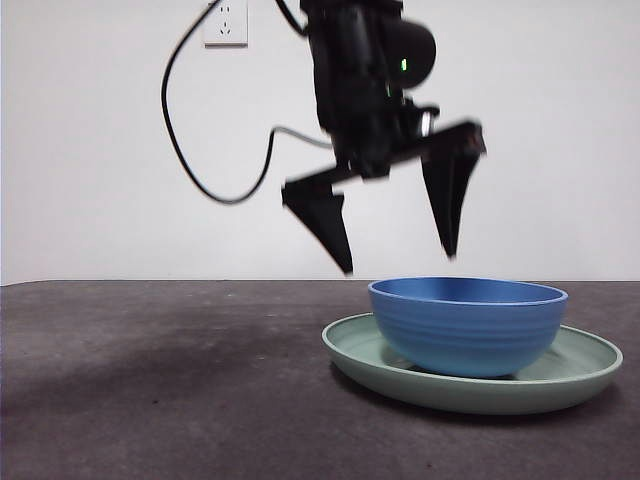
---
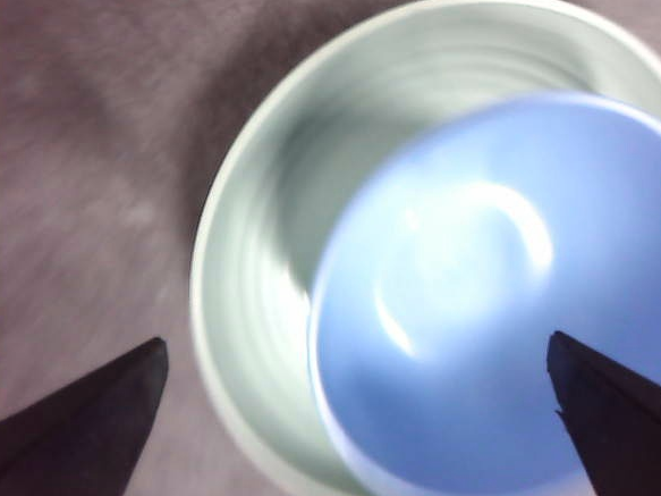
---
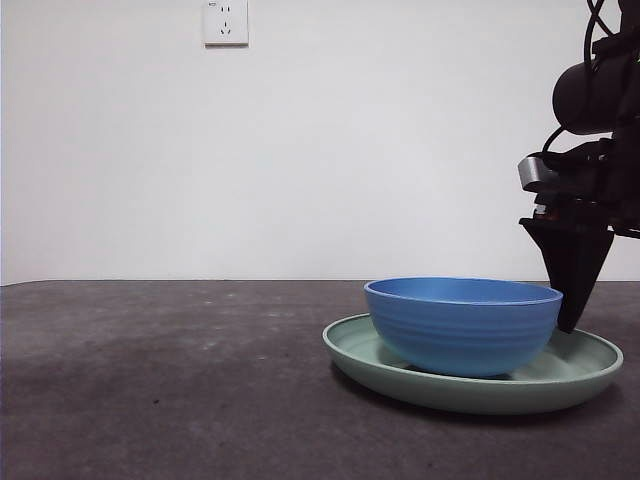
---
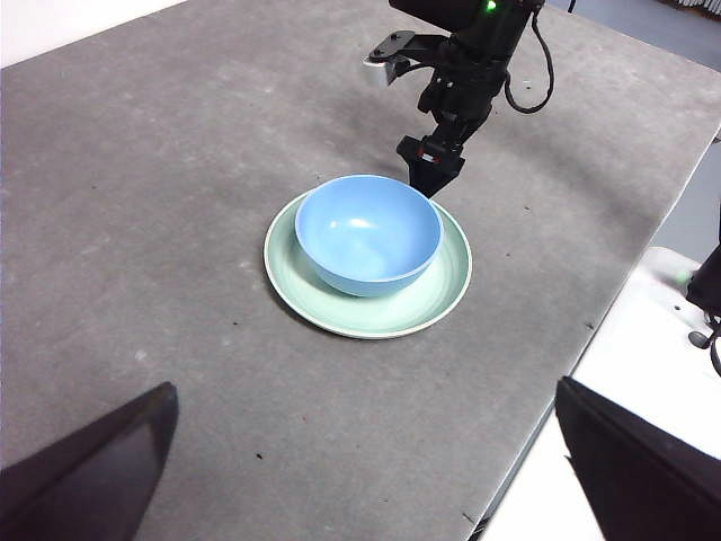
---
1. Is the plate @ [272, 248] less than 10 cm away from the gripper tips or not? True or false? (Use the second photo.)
True
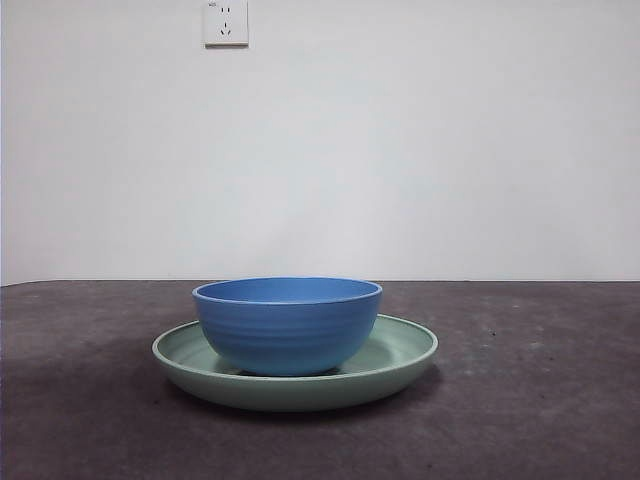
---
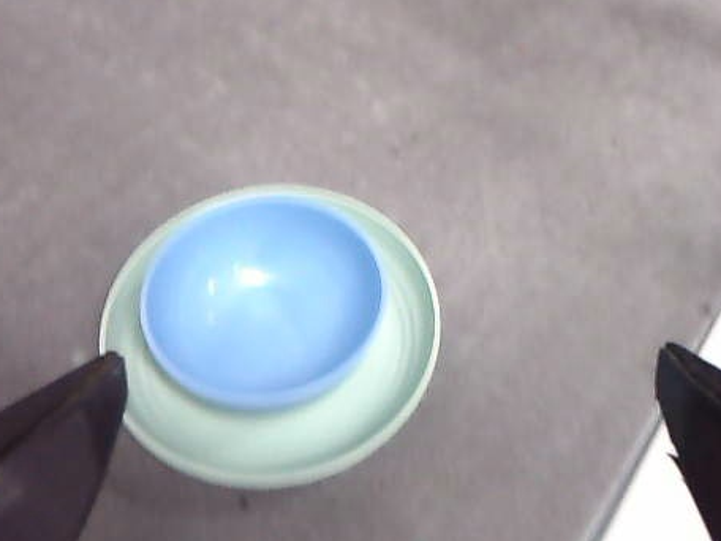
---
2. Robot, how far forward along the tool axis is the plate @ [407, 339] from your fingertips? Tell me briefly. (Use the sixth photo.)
Approximately 27.8 cm.
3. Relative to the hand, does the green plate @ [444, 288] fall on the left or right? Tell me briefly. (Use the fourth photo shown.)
Right, no doubt.
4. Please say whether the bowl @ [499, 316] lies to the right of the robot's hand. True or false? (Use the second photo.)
True
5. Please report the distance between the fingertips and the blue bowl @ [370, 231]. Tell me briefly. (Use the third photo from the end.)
Looks like 41.2 cm.
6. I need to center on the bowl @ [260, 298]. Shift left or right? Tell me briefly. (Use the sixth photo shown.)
That's left.
